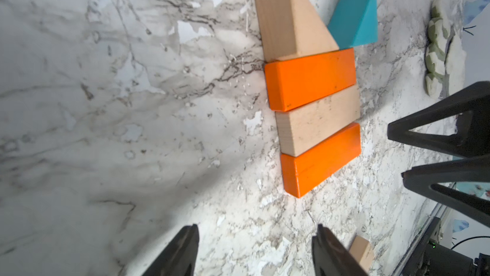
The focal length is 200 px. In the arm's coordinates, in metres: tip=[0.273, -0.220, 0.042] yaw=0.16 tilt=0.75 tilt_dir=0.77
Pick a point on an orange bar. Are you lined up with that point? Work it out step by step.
Orange bar: pixel (309, 78)
Spot straight below the gripper: (223, 209)
Offset right in the picture: about 0.058 m
Offset up in the picture: about 0.075 m
Picture right, in the arm's axes = (cos(yaw), sin(yaw)) = (cos(0.16), sin(0.16)) = (0.987, 0.159)
Picture up, in the arm's axes = (-sin(yaw), cos(yaw)) = (-0.159, 0.987)
Move = offset right * picture right + offset up * picture up = 0.058 * (0.987, 0.159) + 0.075 * (-0.159, 0.987) = (0.045, 0.083) m
Target = tip + move = (0.273, -0.220) + (0.045, 0.083) = (0.318, -0.137) m
Length of the move = sqrt(0.045^2 + 0.083^2) = 0.094 m
Lined up (within 0.02 m)? 0.094 >= 0.02, so no
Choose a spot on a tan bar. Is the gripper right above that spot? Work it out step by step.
Tan bar: pixel (317, 122)
Spot straight below the gripper: (223, 209)
Offset right in the picture: about 0.068 m
Offset up in the picture: about 0.046 m
Picture right, in the arm's axes = (cos(yaw), sin(yaw)) = (cos(0.16), sin(0.16)) = (0.987, 0.159)
Picture up, in the arm's axes = (-sin(yaw), cos(yaw)) = (-0.159, 0.987)
Move = offset right * picture right + offset up * picture up = 0.068 * (0.987, 0.159) + 0.046 * (-0.159, 0.987) = (0.060, 0.056) m
Target = tip + move = (0.273, -0.220) + (0.060, 0.056) = (0.333, -0.164) m
Length of the move = sqrt(0.060^2 + 0.056^2) = 0.082 m
Lined up (within 0.02 m)? 0.082 >= 0.02, so no
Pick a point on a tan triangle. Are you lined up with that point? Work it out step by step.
Tan triangle: pixel (286, 16)
Spot straight below the gripper: (223, 209)
Offset right in the picture: about 0.025 m
Offset up in the picture: about 0.101 m
Picture right, in the arm's axes = (cos(yaw), sin(yaw)) = (cos(0.16), sin(0.16)) = (0.987, 0.159)
Picture up, in the arm's axes = (-sin(yaw), cos(yaw)) = (-0.159, 0.987)
Move = offset right * picture right + offset up * picture up = 0.025 * (0.987, 0.159) + 0.101 * (-0.159, 0.987) = (0.009, 0.104) m
Target = tip + move = (0.273, -0.220) + (0.009, 0.104) = (0.282, -0.116) m
Length of the move = sqrt(0.009^2 + 0.104^2) = 0.104 m
Lined up (within 0.02 m)? 0.104 >= 0.02, so no
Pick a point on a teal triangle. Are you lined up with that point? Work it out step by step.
Teal triangle: pixel (355, 16)
Spot straight below the gripper: (223, 209)
Offset right in the picture: about 0.094 m
Offset up in the picture: about 0.118 m
Picture right, in the arm's axes = (cos(yaw), sin(yaw)) = (cos(0.16), sin(0.16)) = (0.987, 0.159)
Picture up, in the arm's axes = (-sin(yaw), cos(yaw)) = (-0.159, 0.987)
Move = offset right * picture right + offset up * picture up = 0.094 * (0.987, 0.159) + 0.118 * (-0.159, 0.987) = (0.074, 0.131) m
Target = tip + move = (0.273, -0.220) + (0.074, 0.131) = (0.347, -0.089) m
Length of the move = sqrt(0.074^2 + 0.131^2) = 0.150 m
Lined up (within 0.02 m)? 0.150 >= 0.02, so no
